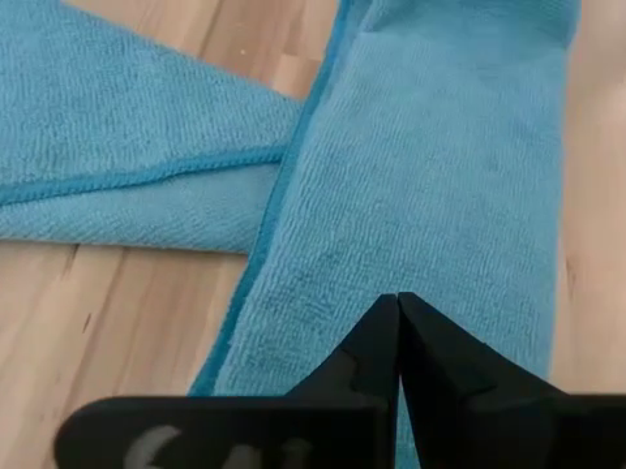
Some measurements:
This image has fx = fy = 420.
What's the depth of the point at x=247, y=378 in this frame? around 0.130 m
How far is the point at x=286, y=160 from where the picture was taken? around 0.161 m
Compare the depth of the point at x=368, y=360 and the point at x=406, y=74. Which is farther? the point at x=406, y=74
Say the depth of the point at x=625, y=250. around 0.161 m
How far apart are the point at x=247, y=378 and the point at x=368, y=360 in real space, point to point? around 0.073 m
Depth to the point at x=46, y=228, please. around 0.152 m
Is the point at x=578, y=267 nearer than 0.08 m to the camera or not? no
